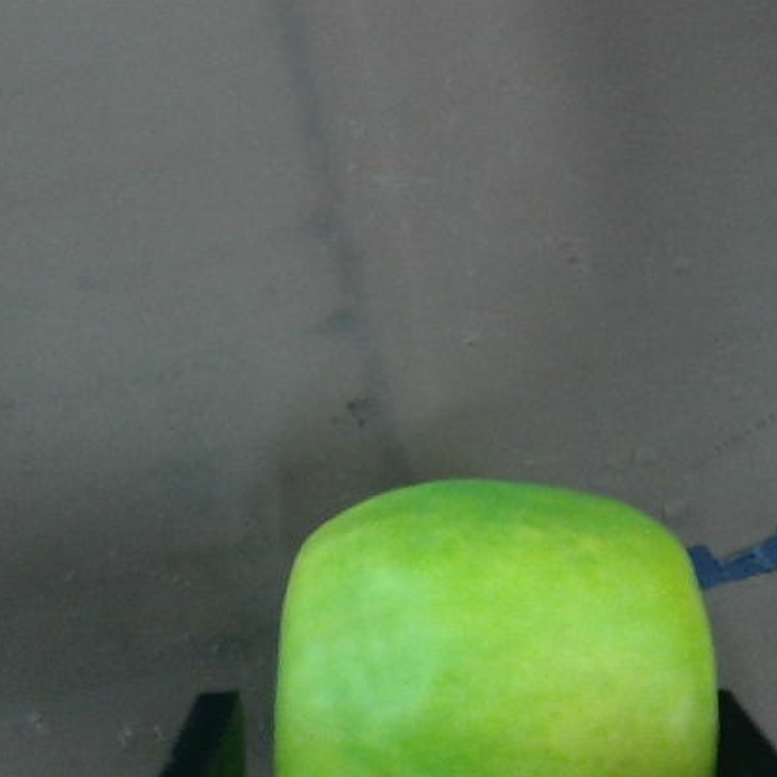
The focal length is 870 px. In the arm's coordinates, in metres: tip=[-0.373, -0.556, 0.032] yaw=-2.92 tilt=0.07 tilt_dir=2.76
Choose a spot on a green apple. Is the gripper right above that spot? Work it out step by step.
Green apple: pixel (500, 662)
Spot straight below the gripper: (469, 714)
Offset right in the image ≈ -0.001 m
Offset up in the image ≈ 0.025 m
Image right, in the arm's axes = (cos(yaw), sin(yaw)) = (cos(-2.92), sin(-2.92)) = (-0.976, -0.220)
Image up, in the arm's axes = (-sin(yaw), cos(yaw)) = (0.220, -0.976)
Move = offset right × image right + offset up × image up = -0.001 × (-0.976, -0.220) + 0.025 × (0.220, -0.976) = (0.006, -0.024) m
Target = tip + move = (-0.373, -0.556) + (0.006, -0.024) = (-0.367, -0.580) m
Distance to move = √(0.006² + (-0.024)²) = 0.025 m
Lined up (within 0.02 m)? 0.025 ≥ 0.02, so no
